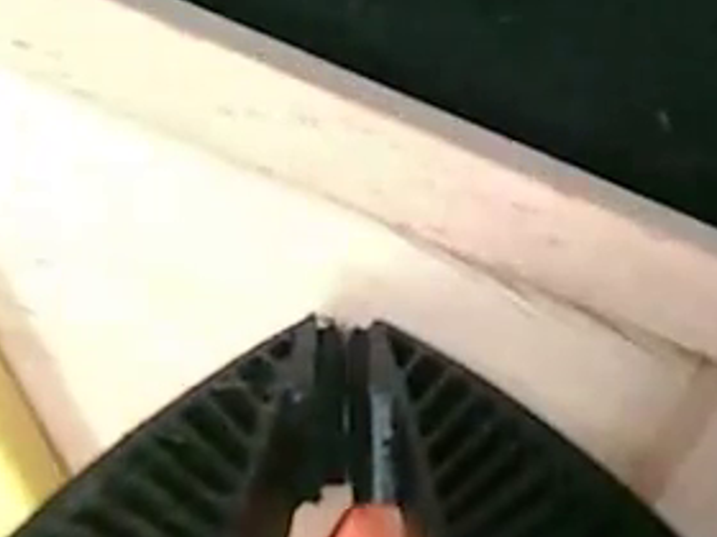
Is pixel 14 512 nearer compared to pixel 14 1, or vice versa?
pixel 14 1

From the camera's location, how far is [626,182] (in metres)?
0.114

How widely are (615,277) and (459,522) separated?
2.9 cm

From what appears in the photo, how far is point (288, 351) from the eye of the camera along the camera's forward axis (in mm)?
118

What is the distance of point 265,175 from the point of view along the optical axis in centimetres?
11.3

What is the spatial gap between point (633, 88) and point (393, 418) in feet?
0.129

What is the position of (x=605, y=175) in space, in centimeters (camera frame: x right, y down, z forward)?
(2.5, -0.9, 11.4)

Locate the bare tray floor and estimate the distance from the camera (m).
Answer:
(139, 287), 0.119 m

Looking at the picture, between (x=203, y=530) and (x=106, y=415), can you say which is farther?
(x=106, y=415)

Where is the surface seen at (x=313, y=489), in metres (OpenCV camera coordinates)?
(-0.004, 0.022, 0.118)

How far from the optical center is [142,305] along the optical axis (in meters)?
0.120

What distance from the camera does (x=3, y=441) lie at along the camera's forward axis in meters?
0.123

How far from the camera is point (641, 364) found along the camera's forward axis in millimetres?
117

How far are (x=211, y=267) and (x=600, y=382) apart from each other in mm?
41

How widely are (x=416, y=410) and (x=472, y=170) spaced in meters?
0.023

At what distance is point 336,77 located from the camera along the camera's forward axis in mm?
110

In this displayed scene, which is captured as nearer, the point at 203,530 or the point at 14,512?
the point at 203,530

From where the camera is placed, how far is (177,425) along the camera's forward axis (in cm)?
10.9
